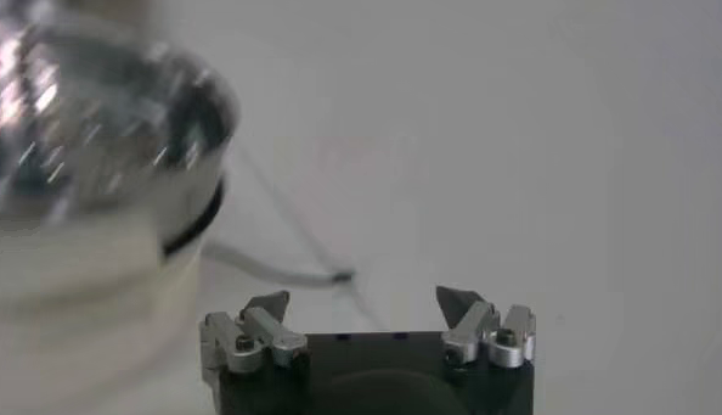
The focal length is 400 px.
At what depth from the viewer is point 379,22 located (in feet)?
1.489

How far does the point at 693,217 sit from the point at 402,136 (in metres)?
0.281

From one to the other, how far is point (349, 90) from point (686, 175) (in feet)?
1.154

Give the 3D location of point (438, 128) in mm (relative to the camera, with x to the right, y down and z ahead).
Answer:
(84, -86, 442)

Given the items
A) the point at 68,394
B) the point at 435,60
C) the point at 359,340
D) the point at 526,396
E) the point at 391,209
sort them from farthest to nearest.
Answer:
the point at 391,209 → the point at 435,60 → the point at 68,394 → the point at 359,340 → the point at 526,396

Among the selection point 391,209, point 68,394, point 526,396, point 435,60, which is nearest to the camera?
point 526,396

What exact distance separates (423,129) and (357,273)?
0.666ft

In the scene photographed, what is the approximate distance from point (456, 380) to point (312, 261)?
0.422 m

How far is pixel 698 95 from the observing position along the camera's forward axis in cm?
34.1

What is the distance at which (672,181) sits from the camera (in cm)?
35.4

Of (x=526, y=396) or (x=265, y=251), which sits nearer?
(x=526, y=396)

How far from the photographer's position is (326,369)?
0.475ft

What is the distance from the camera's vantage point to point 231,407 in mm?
128

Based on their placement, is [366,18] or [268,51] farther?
[268,51]

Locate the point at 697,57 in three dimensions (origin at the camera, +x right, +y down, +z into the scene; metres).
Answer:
(0.281, -0.125, 0.339)

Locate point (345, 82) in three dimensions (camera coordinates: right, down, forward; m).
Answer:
(-0.019, -0.156, 0.502)

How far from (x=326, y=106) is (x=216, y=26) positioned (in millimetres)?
231

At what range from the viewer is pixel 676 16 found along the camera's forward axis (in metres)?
0.339

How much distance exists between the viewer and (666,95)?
349mm

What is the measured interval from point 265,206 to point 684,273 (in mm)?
477

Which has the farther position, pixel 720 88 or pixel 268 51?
pixel 268 51

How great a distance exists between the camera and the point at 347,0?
47.4 cm

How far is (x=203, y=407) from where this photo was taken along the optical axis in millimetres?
367
